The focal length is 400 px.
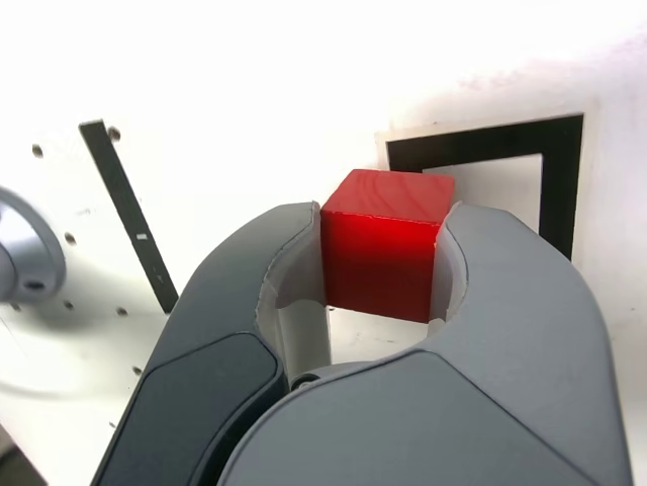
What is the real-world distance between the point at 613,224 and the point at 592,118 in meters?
0.06

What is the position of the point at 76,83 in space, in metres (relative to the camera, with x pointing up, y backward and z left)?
(0.097, -0.238, 0.149)

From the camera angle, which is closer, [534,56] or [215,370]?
[215,370]

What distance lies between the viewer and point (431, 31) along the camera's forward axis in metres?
0.19

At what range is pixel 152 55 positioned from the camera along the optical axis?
221 millimetres

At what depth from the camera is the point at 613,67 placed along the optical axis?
18.2 cm

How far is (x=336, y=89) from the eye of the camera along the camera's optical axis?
0.691ft

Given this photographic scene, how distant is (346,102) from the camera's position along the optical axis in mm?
213

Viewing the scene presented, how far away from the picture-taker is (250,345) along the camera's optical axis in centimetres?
7.4

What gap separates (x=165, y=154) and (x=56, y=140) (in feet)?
0.26

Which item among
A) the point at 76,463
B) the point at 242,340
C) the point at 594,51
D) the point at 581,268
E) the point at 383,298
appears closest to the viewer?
the point at 242,340

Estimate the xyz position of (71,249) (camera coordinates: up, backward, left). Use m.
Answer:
(-0.005, -0.302, 0.192)

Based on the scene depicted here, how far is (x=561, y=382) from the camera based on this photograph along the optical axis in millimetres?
58

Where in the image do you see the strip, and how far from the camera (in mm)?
(126, 214), 276 mm

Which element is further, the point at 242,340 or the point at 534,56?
the point at 534,56

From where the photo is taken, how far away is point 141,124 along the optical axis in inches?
9.52

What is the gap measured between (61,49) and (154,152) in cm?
7.6

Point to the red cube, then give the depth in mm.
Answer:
(385, 243), 118 mm

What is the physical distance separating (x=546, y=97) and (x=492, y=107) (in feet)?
0.08
